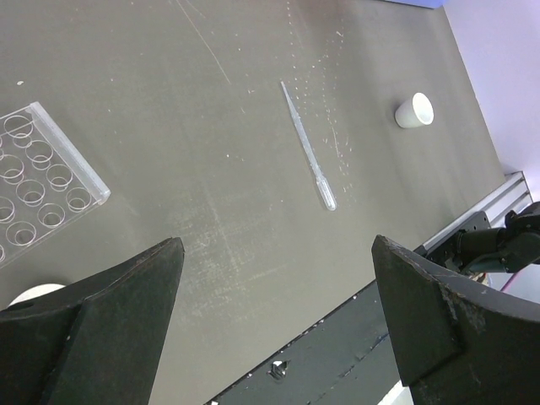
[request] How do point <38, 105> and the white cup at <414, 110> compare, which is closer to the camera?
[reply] point <38, 105>
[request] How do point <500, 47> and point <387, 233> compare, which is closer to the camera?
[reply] point <387, 233>
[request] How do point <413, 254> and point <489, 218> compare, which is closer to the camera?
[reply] point <413, 254>
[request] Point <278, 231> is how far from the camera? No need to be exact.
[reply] 0.34 metres
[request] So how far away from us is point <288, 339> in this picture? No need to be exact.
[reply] 0.32 metres
